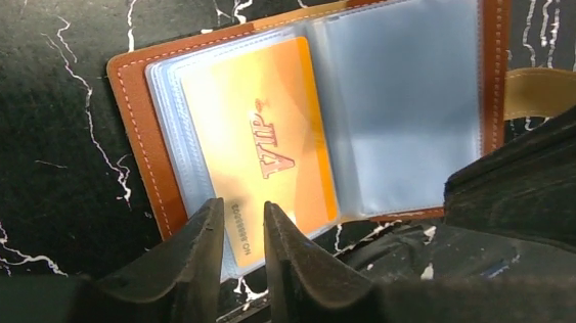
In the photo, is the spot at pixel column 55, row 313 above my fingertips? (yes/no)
no

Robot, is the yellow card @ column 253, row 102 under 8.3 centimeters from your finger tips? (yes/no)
yes

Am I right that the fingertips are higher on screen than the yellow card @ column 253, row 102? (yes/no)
no

